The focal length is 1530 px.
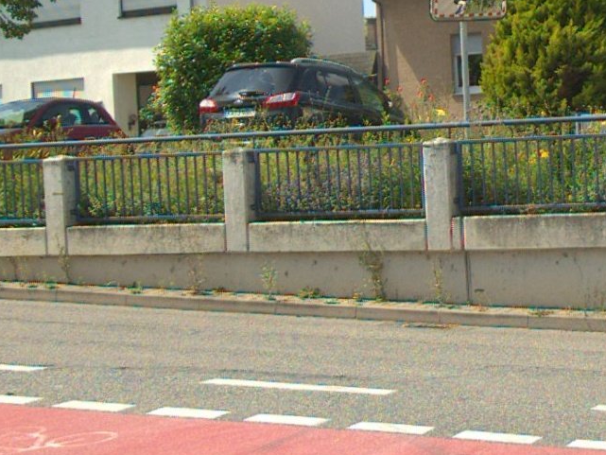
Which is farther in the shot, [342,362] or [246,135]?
[246,135]

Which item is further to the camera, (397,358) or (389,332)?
(389,332)

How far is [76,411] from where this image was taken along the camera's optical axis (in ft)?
32.7

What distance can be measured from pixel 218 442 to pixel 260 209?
9308 mm

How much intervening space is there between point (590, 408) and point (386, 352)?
11.0 feet

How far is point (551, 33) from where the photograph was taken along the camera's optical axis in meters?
31.7

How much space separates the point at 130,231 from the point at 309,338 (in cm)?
500

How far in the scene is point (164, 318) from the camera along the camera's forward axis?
1646 cm

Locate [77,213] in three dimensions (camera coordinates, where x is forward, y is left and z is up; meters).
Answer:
(19.30, 2.75, 0.17)

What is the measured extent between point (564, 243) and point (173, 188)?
16.7 feet

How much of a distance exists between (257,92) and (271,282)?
4.32m

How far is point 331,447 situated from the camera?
28.0 ft

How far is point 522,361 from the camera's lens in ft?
41.2

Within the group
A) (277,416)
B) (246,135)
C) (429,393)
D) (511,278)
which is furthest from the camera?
(246,135)

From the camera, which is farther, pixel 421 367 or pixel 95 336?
pixel 95 336

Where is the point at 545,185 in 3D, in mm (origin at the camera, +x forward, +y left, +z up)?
(16676, -2661, 437)

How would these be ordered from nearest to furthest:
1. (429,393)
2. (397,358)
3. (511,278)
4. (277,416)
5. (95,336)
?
(277,416)
(429,393)
(397,358)
(95,336)
(511,278)

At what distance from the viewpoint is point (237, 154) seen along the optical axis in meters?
17.9

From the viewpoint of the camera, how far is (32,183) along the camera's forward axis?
19969mm

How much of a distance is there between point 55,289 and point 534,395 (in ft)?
30.6

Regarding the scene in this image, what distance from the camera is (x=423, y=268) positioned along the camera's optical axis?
17090mm

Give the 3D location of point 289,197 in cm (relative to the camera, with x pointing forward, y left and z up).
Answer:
(1789, 15, 33)

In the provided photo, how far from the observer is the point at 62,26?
48.0 metres
